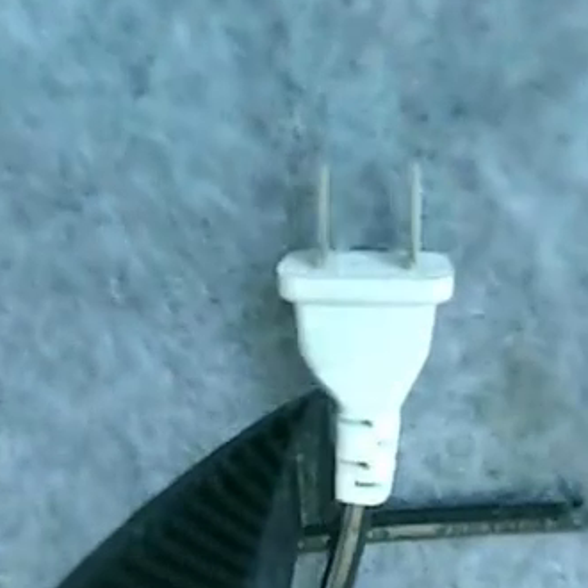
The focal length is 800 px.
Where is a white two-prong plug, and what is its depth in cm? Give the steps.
Location: (362, 318)
Edges: (300, 349), (436, 312)
Apparent span = √((436 − 300)² + (349 − 312)²) = 141 px
Real span ≈ 1.9 cm
Distance from the camera = focal length × real span ÷ apparent span = 800 × 1.9 ÷ 141 = 10.8 cm
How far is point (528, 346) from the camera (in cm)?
12.2
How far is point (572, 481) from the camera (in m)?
0.129
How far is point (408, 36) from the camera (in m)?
0.109
